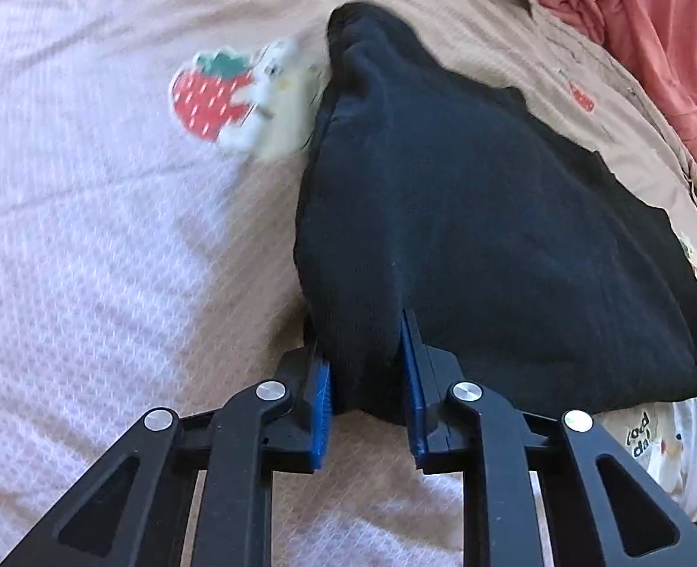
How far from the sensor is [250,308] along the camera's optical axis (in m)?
0.138

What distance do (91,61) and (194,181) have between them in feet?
0.353

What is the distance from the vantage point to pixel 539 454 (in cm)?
6.4

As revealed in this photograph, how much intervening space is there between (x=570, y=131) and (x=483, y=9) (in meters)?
0.180

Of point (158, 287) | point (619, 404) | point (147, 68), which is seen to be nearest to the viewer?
point (158, 287)

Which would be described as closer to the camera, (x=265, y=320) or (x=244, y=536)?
(x=244, y=536)

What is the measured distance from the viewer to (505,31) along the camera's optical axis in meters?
0.313

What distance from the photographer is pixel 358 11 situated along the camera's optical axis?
0.562 feet

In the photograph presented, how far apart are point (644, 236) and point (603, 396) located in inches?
7.53

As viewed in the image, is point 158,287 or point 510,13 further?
point 510,13

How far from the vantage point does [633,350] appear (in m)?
0.186

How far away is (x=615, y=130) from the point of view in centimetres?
35.5

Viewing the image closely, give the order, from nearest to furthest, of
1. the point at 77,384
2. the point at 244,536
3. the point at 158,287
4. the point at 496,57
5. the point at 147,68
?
1. the point at 244,536
2. the point at 77,384
3. the point at 158,287
4. the point at 147,68
5. the point at 496,57

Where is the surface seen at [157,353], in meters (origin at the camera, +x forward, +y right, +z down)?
(0.117, -0.068, 0.027)

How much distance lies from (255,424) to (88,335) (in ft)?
0.278

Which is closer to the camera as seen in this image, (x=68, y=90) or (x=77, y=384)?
(x=77, y=384)

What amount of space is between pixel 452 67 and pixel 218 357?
259mm

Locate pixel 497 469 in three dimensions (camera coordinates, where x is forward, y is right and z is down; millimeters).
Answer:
(57, 26, 35)

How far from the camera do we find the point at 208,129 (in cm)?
15.8

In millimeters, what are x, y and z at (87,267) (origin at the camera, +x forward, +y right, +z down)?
(116, -101, -3)

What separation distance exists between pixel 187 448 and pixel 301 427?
25 mm

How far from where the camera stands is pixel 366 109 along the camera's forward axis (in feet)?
0.460

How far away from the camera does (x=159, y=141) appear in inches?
5.75
